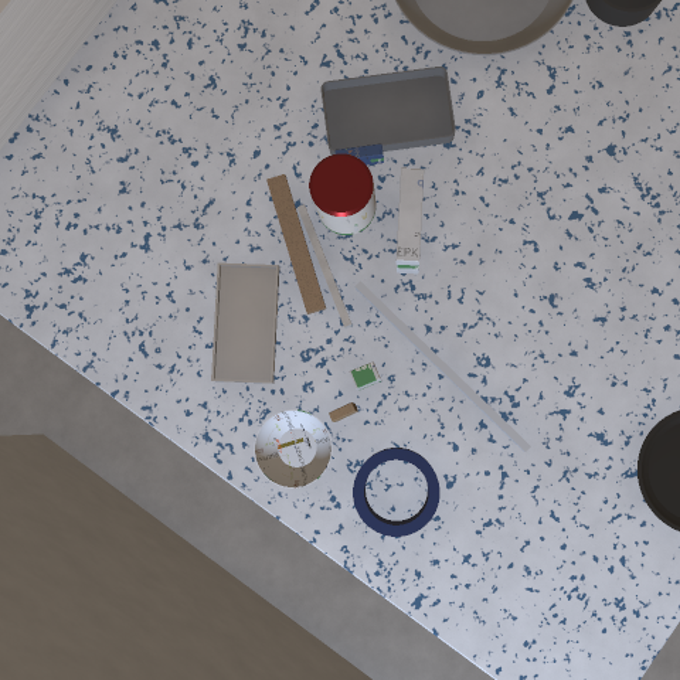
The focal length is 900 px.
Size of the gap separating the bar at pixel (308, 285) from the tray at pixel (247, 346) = 1.6 cm
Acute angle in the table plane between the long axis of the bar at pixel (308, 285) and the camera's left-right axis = 73 degrees
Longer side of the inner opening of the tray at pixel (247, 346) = 14.1 cm
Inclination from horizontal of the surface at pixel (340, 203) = 0 degrees
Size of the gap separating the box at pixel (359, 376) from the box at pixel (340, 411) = 1.6 cm
